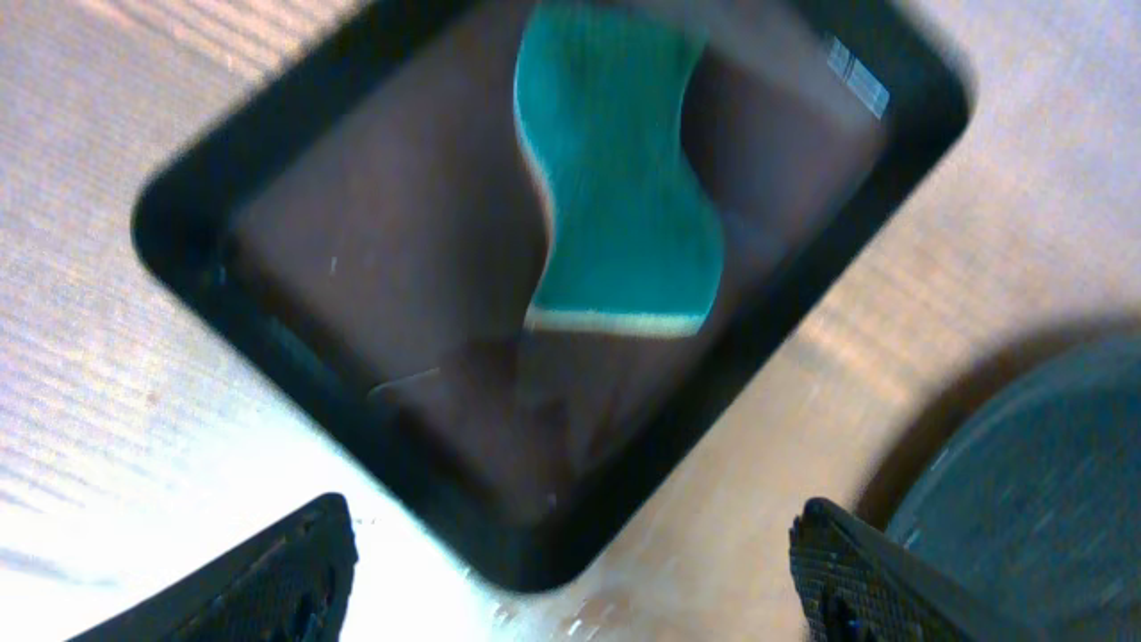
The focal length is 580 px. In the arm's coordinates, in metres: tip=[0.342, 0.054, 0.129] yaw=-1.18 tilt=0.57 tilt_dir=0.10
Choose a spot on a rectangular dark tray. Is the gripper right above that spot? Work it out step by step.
Rectangular dark tray: at (532, 555)
Spot straight below the gripper: (510, 438)
Error right in the image ≈ 0.008 m
Error up in the image ≈ -0.042 m
Image right, in the arm's axes = (cos(yaw), sin(yaw)) = (cos(-1.18), sin(-1.18)) = (0.381, -0.925)
Image up, in the arm's axes = (-sin(yaw), cos(yaw)) = (0.925, 0.381)
Move = error right * image right + error up * image up = 0.008 * (0.381, -0.925) + (-0.042) * (0.925, 0.381) = (-0.036, -0.023) m
New position = tip + move = (0.342, 0.054) + (-0.036, -0.023) = (0.306, 0.031) m
Distance to move = sqrt((-0.036)^2 + (-0.023)^2) = 0.043 m
Lined up (within 0.02 m)? 0.043 >= 0.02, so no
